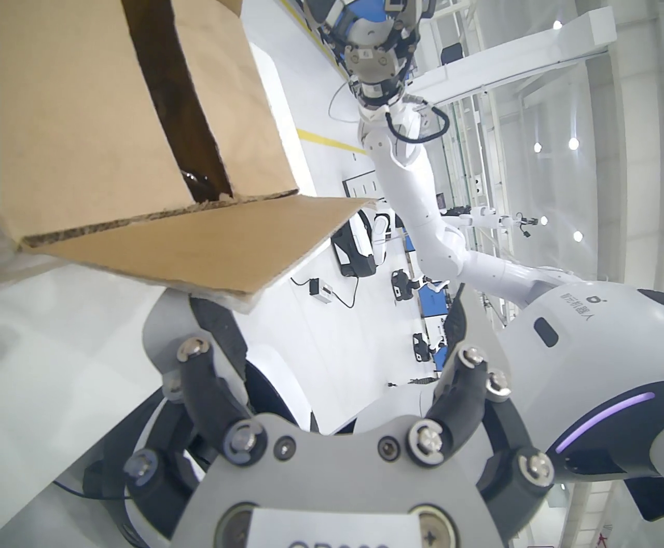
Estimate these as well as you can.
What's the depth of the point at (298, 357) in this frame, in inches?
Around 67 inches
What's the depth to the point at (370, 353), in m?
Around 3.01 meters
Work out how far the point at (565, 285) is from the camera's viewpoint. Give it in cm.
Around 42 centimeters
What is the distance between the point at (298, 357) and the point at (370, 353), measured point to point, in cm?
Around 151 centimeters
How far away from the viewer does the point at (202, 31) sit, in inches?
Around 9 inches
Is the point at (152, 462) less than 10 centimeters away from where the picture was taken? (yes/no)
Yes
